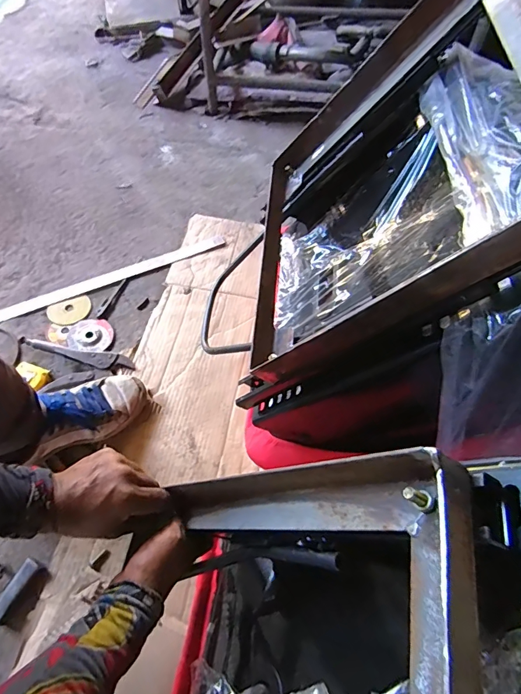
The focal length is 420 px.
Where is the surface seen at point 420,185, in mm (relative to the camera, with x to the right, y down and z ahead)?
(206, -208, 550)

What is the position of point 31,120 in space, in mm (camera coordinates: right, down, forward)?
(-654, -640, 1183)

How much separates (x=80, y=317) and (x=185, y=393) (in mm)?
276

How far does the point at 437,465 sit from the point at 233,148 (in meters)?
1.094

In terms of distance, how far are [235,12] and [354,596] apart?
5.002ft

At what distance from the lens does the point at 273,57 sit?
122.7 centimetres

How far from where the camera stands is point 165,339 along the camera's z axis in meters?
0.792

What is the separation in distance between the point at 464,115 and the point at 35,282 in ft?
2.657

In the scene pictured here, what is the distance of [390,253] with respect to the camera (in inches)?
21.78

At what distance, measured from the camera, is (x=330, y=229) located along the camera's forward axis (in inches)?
27.90

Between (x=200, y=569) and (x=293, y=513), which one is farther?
(x=200, y=569)

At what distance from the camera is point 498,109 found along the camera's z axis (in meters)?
0.485

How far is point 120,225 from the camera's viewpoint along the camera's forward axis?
95.1cm

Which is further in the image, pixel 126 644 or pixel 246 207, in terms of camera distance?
pixel 246 207

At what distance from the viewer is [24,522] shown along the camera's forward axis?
14.41 inches

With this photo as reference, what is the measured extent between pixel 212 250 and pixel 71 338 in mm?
347

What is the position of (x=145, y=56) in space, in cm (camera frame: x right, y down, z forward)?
(-37.4, -93.3, 135.9)

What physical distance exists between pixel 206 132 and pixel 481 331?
105.2 centimetres

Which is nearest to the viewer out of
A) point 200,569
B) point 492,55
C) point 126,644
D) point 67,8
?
point 126,644

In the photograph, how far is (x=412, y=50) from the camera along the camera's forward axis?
21.33 inches

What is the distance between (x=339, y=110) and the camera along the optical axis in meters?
0.617

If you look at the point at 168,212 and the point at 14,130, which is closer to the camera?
the point at 168,212

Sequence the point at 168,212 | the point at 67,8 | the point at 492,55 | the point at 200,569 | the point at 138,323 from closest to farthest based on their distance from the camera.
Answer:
the point at 200,569 < the point at 492,55 < the point at 138,323 < the point at 168,212 < the point at 67,8
